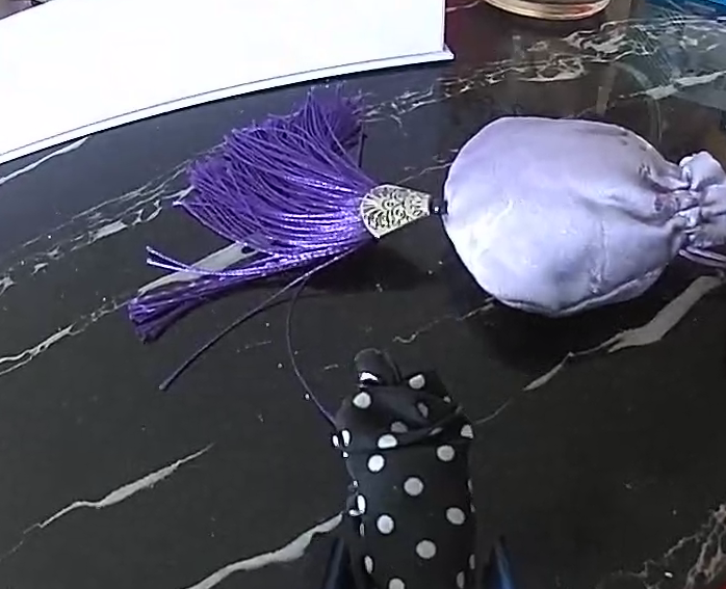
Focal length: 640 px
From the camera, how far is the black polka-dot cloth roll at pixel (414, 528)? 4.1 inches
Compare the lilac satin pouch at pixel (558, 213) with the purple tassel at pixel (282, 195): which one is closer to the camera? the lilac satin pouch
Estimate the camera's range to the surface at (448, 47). 10.0 inches
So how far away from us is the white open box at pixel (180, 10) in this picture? 8.1 inches
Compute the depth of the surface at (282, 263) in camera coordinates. 6.9 inches
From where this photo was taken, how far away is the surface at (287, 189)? 7.6 inches
